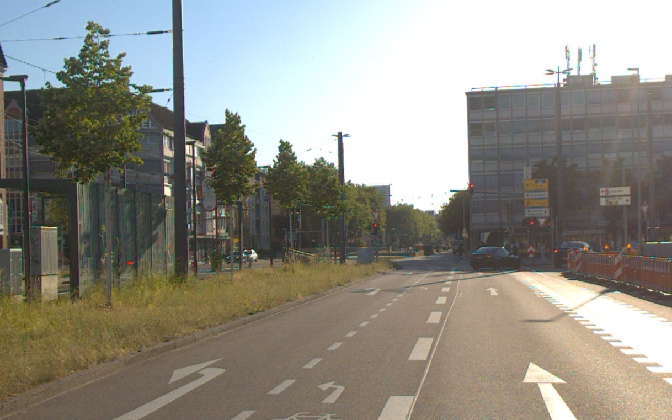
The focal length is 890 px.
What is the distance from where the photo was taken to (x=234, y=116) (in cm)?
2928

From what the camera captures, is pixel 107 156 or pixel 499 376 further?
pixel 107 156

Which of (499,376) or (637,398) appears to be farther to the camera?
(499,376)

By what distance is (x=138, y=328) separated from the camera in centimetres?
1452

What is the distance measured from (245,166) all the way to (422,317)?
35.8 feet

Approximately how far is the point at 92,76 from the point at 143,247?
22.9 ft

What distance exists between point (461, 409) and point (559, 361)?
392 cm

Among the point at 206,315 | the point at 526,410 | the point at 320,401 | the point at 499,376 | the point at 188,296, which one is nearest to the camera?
the point at 526,410

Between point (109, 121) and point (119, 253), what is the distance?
16.5 feet

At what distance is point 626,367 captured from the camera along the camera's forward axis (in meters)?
11.1

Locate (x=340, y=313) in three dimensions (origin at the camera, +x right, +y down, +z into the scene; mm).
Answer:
(116, 2291, 20690)

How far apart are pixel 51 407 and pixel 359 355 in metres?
4.98

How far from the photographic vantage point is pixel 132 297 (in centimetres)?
2036

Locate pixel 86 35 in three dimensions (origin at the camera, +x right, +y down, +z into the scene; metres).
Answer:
(-5.11, -3.42, 18.87)

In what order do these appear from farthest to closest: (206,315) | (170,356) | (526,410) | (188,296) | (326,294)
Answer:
(326,294), (188,296), (206,315), (170,356), (526,410)

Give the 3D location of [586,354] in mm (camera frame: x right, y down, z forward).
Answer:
(3653, 1996, 12723)

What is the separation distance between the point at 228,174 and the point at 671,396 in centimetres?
2143

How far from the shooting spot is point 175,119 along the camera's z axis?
25.2 meters

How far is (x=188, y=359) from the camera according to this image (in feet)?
40.2

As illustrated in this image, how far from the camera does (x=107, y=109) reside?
62.3 ft

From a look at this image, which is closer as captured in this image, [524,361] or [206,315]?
[524,361]

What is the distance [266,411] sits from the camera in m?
8.38

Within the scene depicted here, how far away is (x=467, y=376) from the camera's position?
1047cm
